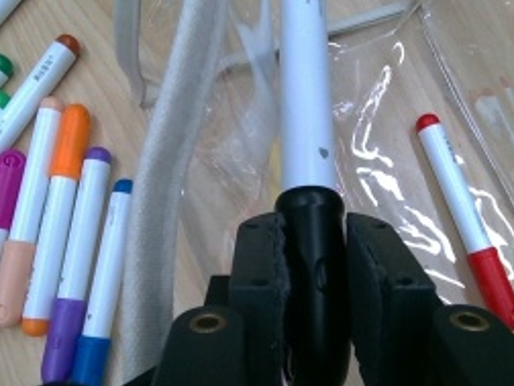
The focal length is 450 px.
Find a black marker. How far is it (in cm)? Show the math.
Location: (304, 105)
Endpoints: (281, 188), (334, 186)
Apparent size = sqrt((334 - 281)^2 + (188 - 186)^2) = 53 px
Physical size: about 1.5 cm
Depth = focal length * physical size / apparent size = 450 * 1.5 / 53 = 12.7 cm
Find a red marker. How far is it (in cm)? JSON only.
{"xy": [459, 211], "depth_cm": 26.2}
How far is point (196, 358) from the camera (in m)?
0.06
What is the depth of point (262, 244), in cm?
9.4
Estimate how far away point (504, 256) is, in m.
0.27
